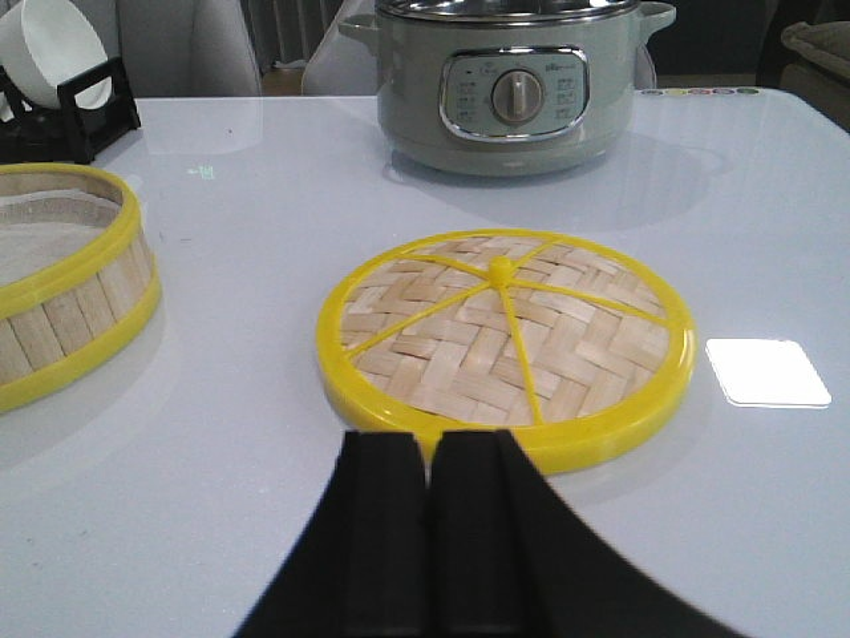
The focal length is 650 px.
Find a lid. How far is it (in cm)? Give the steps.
Location: (545, 335)
Edges: (318, 319), (689, 372)
Span in pixels = √((689 - 318)² + (372 - 319)²) = 375 px
Real span ≈ 20.9 cm
Distance = focal length × real span / span in pixels = 650 × 20.9 / 375 = 36.2 cm
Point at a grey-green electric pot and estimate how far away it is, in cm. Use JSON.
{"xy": [497, 87], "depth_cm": 52.6}
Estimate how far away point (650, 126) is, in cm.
71.5
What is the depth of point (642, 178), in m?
0.598
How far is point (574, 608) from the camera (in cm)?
6.8
